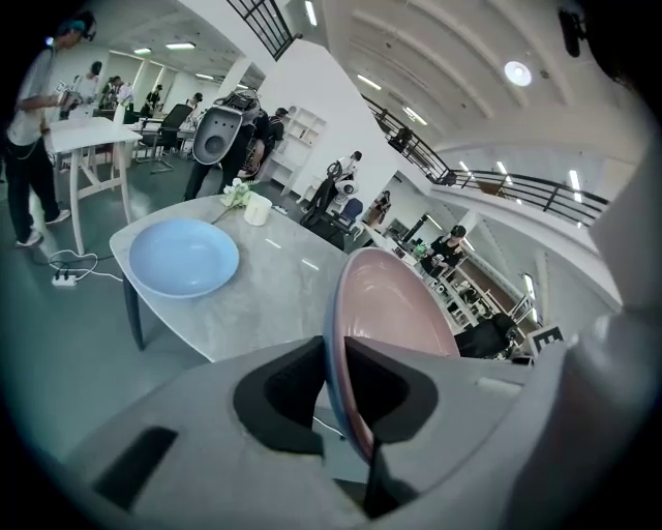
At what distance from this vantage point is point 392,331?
0.16m

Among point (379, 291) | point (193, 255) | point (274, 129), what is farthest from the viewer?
point (274, 129)

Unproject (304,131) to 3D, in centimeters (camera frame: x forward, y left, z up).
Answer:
(287.4, 59.5, 282.3)

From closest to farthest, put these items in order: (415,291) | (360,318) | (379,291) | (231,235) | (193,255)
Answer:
(360,318) < (379,291) < (415,291) < (193,255) < (231,235)

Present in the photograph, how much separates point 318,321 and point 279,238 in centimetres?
34.8

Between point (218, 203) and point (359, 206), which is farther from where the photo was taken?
point (359, 206)

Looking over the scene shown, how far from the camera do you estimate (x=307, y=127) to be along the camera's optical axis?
2.83 metres

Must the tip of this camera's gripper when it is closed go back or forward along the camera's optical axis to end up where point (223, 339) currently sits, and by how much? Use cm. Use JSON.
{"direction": "forward", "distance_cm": 12.3}

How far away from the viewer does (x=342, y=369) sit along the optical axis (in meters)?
0.08

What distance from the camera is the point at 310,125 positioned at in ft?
9.21

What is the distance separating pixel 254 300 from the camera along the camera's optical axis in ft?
1.09

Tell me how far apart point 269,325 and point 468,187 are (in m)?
5.61

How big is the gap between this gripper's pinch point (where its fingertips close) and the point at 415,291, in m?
0.15

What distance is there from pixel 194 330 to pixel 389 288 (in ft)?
1.08

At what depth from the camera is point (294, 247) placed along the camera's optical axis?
0.59 metres

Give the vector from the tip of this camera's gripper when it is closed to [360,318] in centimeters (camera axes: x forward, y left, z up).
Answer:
(3.4, -2.0, -0.4)

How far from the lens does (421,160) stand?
454.0cm

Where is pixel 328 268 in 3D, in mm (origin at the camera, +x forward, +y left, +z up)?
(621, 12, -39)

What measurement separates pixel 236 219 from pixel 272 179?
3781mm

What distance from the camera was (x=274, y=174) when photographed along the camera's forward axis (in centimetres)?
350.8

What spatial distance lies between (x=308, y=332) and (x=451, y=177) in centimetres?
655.9

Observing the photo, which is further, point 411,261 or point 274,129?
point 274,129

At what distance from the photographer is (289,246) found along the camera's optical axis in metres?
0.58

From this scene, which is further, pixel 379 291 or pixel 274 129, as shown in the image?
pixel 274 129

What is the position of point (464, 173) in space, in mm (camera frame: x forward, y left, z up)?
(3824, -4426, 2837)

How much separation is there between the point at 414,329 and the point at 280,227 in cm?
61.6

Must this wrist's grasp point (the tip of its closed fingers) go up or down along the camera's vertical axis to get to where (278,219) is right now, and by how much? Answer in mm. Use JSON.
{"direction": "up", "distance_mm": 233}
